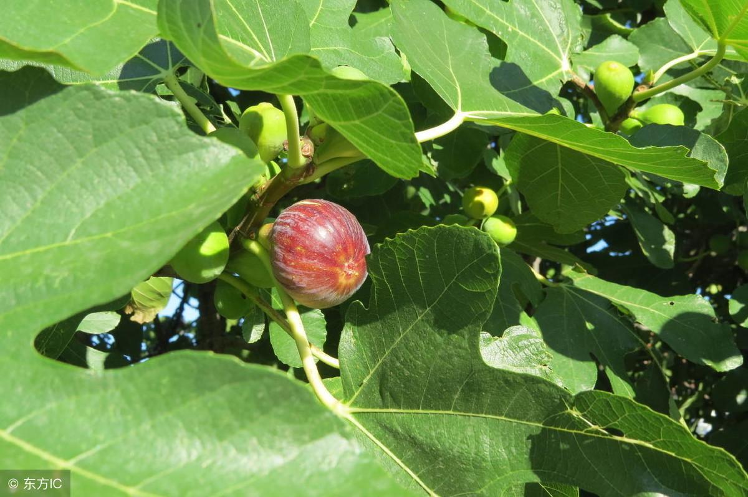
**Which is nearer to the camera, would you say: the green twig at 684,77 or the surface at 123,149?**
The surface at 123,149 is nearer the lens.

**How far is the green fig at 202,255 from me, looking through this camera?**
About 50 cm from the camera.

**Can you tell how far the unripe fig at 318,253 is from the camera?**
The unripe fig at 318,253 sits about 50 cm away.

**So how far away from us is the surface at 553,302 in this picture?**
The depth is 73 cm.

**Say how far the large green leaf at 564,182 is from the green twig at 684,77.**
Roughly 9 cm in a straight line.

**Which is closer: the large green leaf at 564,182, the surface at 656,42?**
The large green leaf at 564,182 is the nearer one.

